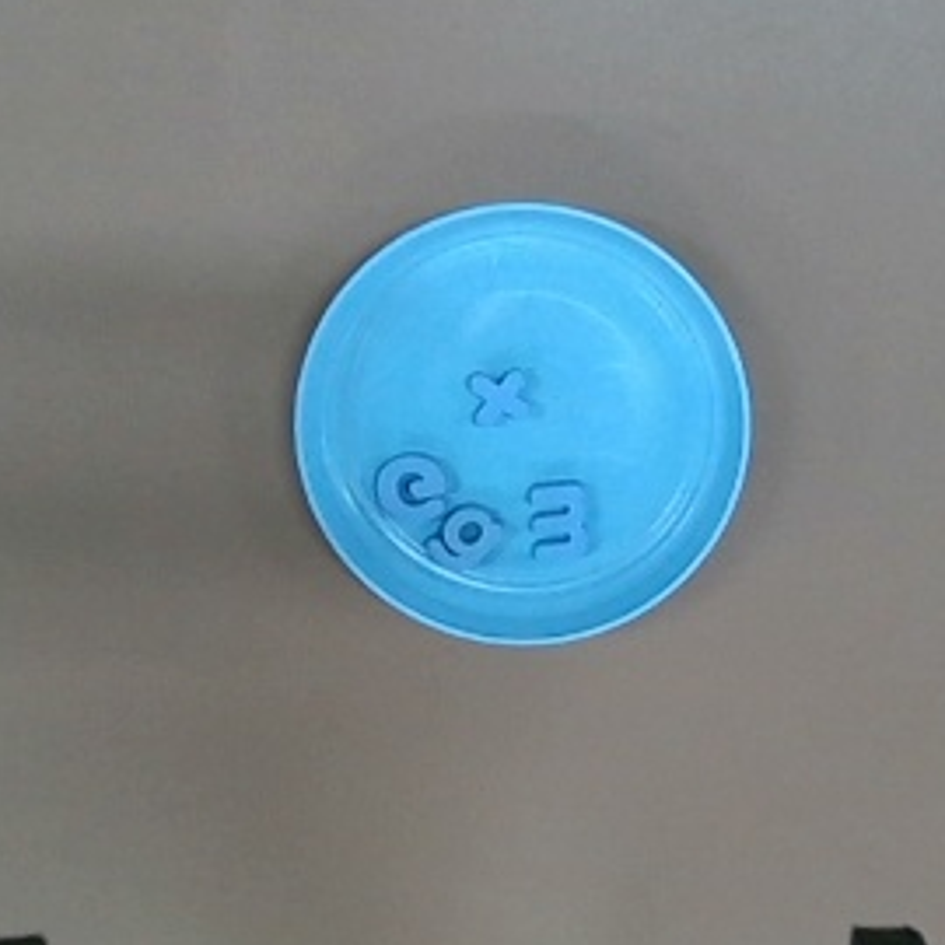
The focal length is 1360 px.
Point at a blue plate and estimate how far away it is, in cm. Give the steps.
Pixel: (519, 383)
Endpoints: (295, 423), (750, 423)
Size in the image = 750 - 295 = 455 px
Actual size ≈ 19.7 cm
Depth = focal length × actual size / size in the image = 1360 × 19.7 / 455 = 58.9 cm
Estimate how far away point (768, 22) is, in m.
0.563
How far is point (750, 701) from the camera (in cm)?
64.5
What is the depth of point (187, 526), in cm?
62.5
